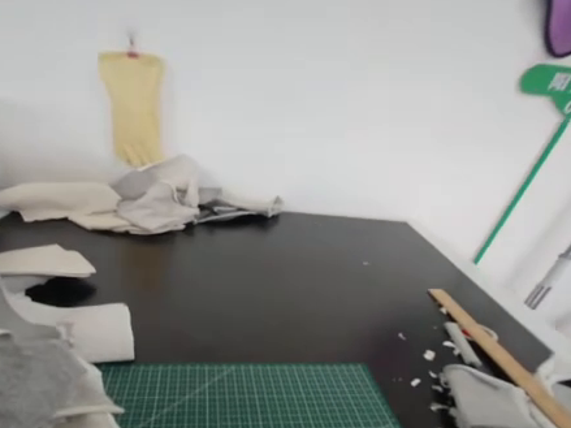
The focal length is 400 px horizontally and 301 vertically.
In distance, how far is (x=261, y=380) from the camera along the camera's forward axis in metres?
0.396

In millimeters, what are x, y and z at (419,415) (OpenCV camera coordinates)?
(143, 278, 374)

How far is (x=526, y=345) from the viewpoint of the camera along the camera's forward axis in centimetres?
55.3

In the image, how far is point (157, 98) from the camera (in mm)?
979

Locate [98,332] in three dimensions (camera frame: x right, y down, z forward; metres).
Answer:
(-0.223, 0.184, 0.430)

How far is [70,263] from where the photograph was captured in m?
0.576

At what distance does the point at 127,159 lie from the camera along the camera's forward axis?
1.081 metres

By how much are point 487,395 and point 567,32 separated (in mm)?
979

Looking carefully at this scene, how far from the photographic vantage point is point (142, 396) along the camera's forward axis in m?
0.344

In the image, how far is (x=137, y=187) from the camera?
96.7 cm

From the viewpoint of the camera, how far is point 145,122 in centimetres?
100.6

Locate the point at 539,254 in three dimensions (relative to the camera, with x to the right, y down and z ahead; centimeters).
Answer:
(74.5, 17.1, 123.8)

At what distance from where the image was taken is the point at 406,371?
0.452m
